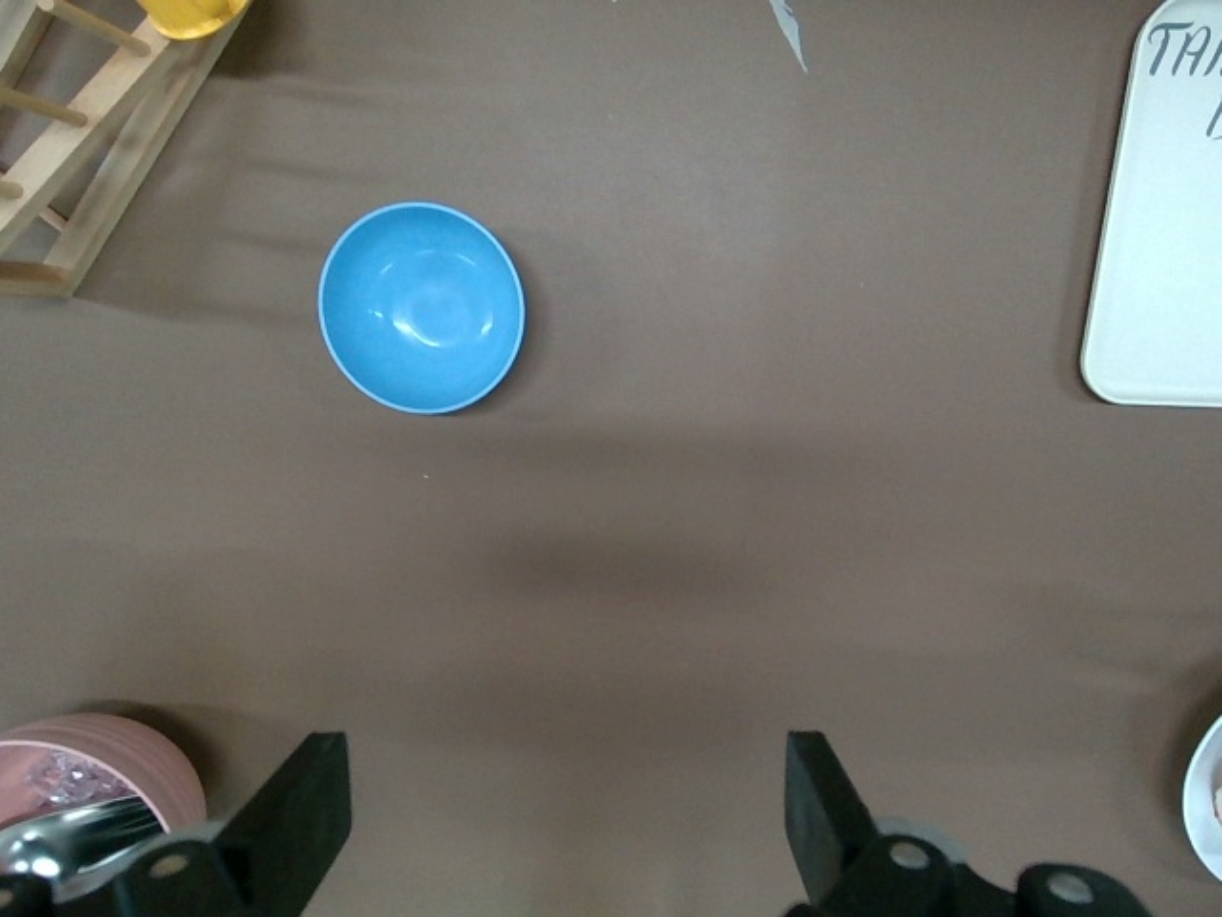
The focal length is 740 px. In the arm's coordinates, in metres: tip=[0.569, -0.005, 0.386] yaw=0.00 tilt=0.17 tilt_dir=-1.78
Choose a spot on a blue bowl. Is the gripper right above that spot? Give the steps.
Blue bowl: pixel (422, 306)
Spot straight below the gripper: (621, 415)
Gap right in the picture ≈ -0.139 m
Gap up in the picture ≈ 0.082 m
Picture right, in the arm's axes = (cos(yaw), sin(yaw)) = (cos(0.00), sin(0.00)) = (1.000, 0.000)
Picture up, in the arm's axes = (-sin(yaw), cos(yaw)) = (0.000, 1.000)
Move = gap right × picture right + gap up × picture up = -0.139 × (1.000, 0.000) + 0.082 × (0.000, 1.000) = (-0.139, 0.082) m
Target = tip + move = (0.569, -0.005) + (-0.139, 0.082) = (0.430, 0.077) m
Distance to move = √((-0.139)² + 0.082²) = 0.161 m
Lined up (within 0.02 m)? 0.161 ≥ 0.02, so no
